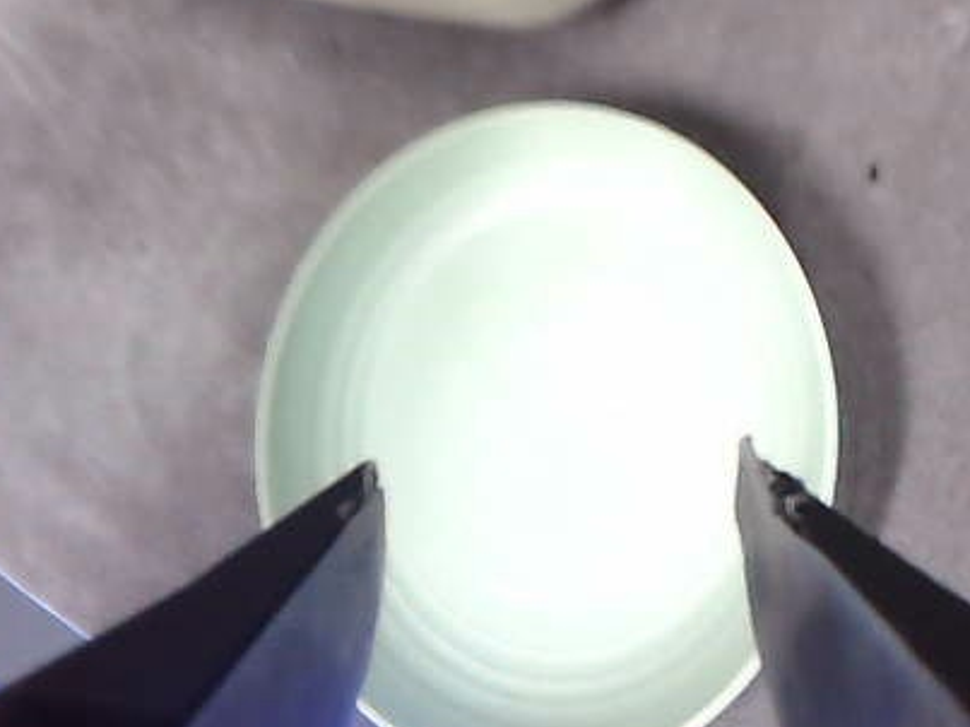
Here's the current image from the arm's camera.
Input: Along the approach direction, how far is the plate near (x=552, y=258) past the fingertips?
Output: 21.1 cm from the fingertips.
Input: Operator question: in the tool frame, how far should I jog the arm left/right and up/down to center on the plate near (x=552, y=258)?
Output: Go 0.4 cm to the left and 4.7 cm down.
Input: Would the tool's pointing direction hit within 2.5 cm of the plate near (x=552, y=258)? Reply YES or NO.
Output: NO
